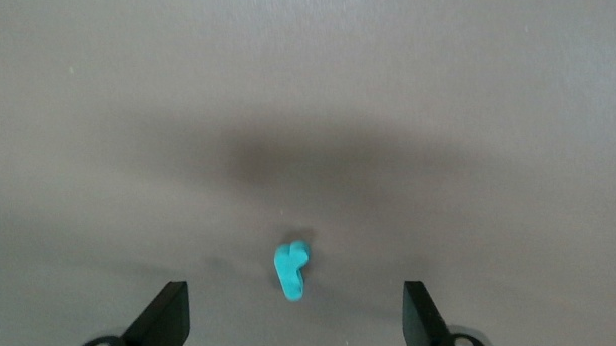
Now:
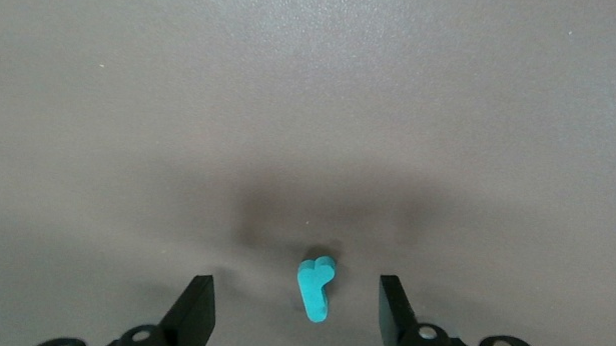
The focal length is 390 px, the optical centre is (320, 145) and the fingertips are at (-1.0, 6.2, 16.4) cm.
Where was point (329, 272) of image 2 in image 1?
[303, 257]
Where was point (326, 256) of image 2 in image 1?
[300, 240]
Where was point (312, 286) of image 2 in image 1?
[288, 270]
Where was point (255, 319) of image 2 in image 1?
[235, 296]
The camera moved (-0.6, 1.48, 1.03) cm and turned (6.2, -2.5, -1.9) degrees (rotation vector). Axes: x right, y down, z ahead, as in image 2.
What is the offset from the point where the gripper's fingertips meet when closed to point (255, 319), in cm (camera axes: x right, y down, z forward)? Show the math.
Same point in image 1: (235, 296)
Lens distortion: small
Corrected for the turn = (235, 296) rotated by (-6.2, 2.5, 1.9) degrees = (243, 342)
Parallax in y = 342 - 319 = 23 px
Pixels from centre = 342 - 145 = 197 px
Depth = (focal length × move down - pixels from centre × move ahead) / parallax = (390 × 1.48 - 197 × 1.03) / 23 = (577.2 - 202.91) / 23 = 374.29 / 23 = 16.3 cm
Right of the camera = (x - centre x) × depth / focal length = (255 - 320) × 16.3 / 390 = -2.7 cm
Down from the camera = (y - centre y) × depth / focal length = (319 - 145) × 16.3 / 390 = 7.3 cm
From the fingertips = (right, down, depth) - fingertips = (-2.7, 7.3, 16.3) - (-1.0, 6.2, 16.4) = (-1.7, 1.1, -0.1) cm
Between the fingers? maybe
